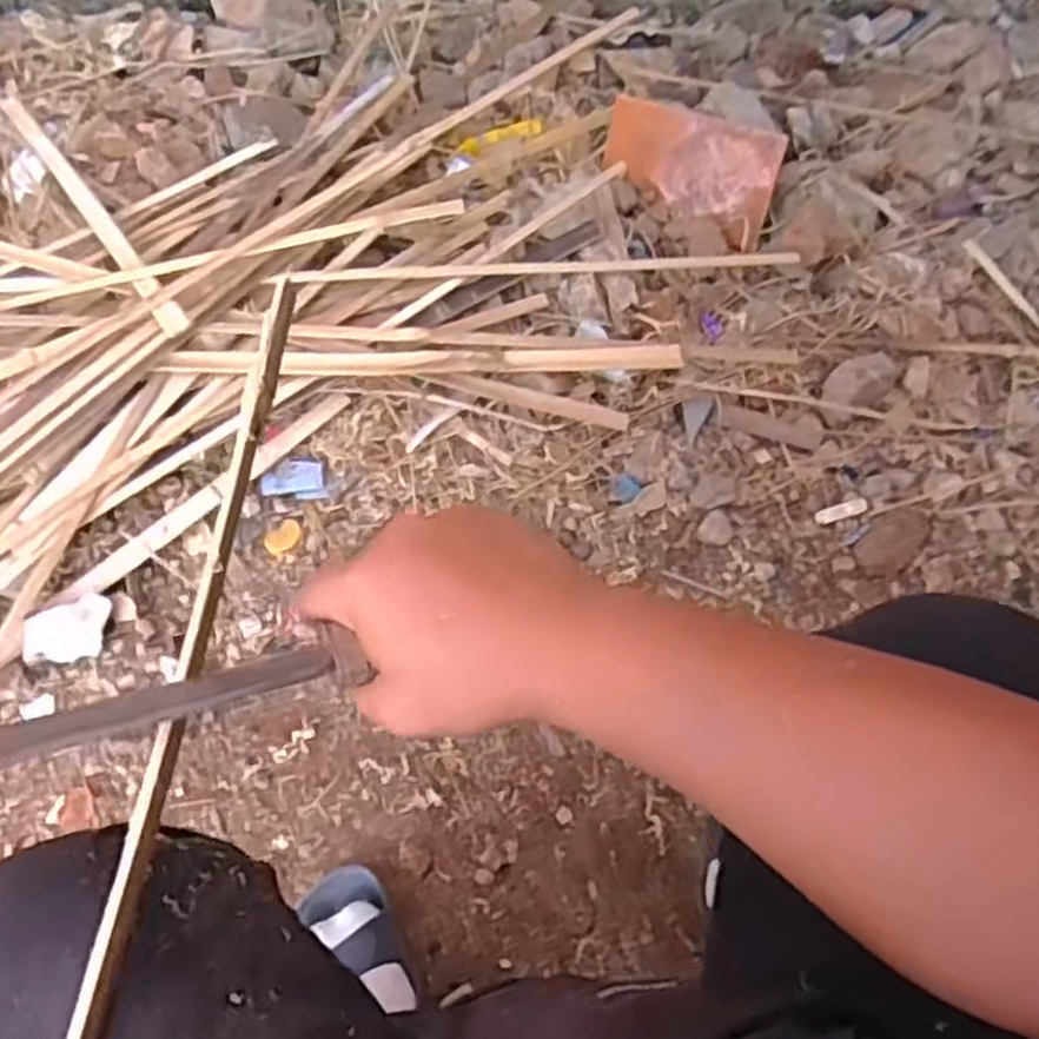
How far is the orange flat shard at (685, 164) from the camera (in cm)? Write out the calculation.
Edge pixels: (605, 147), (773, 193)
Actual span ≈ 19.8 cm
Span in pixels = √((773 − 605)² + (193 − 147)²) = 174 px
Focal length ≈ 890 px
Distance = focal length × actual span ÷ span in pixels = 890 × 19.8 ÷ 174 = 101.3 cm
